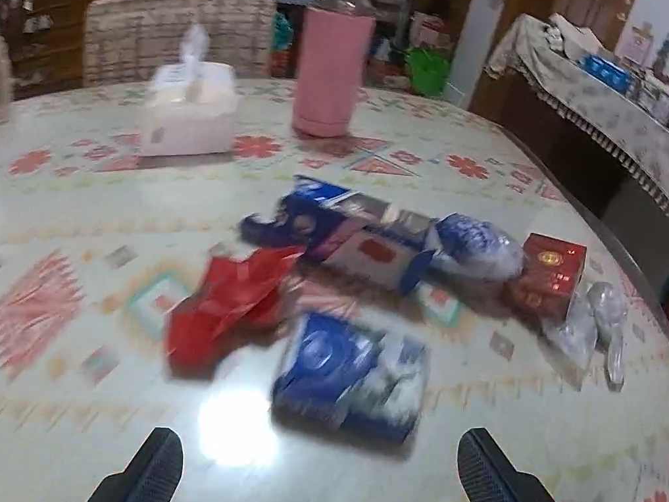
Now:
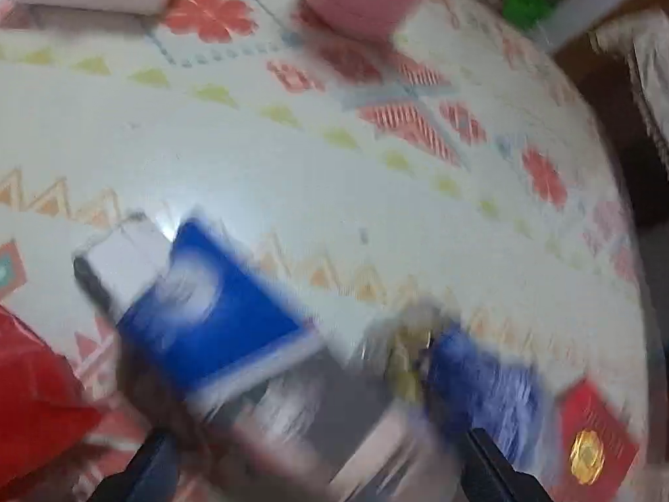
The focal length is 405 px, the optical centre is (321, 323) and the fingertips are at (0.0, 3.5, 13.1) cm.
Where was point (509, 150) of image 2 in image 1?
[438, 161]
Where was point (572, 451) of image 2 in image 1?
[536, 257]
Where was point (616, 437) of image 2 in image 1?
[564, 247]
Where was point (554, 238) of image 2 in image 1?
[486, 191]
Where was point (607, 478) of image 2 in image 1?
[569, 262]
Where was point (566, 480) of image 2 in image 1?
[537, 264]
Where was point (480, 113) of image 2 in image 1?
[413, 150]
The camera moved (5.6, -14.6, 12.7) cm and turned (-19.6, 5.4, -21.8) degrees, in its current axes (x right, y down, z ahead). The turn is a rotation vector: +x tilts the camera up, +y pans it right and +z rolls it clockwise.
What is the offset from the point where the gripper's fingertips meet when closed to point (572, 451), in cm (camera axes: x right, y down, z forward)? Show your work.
In image 1: (536, 257)
Lens distortion: too large to triangulate
Depth by eye ≈ 15.7 cm
Right of the camera ≈ 11.8 cm
Down from the camera ≈ 6.0 cm
From the fingertips = (right, down, depth) − fingertips = (11.8, 6.0, 15.7) − (0.0, 3.5, 13.1) = (11.8, 2.5, 2.6) cm
If I closed now, would that point be between the fingertips? no
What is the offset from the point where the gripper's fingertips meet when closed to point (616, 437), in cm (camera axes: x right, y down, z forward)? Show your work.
In image 1: (564, 247)
Lens distortion: too large to triangulate
Depth by eye ≈ 16.5 cm
Right of the camera ≈ 15.5 cm
Down from the camera ≈ 5.9 cm
From the fingertips = (right, down, depth) − fingertips = (15.5, 5.9, 16.5) − (0.0, 3.5, 13.1) = (15.5, 2.4, 3.4) cm
If I closed now, would that point be between the fingertips? no
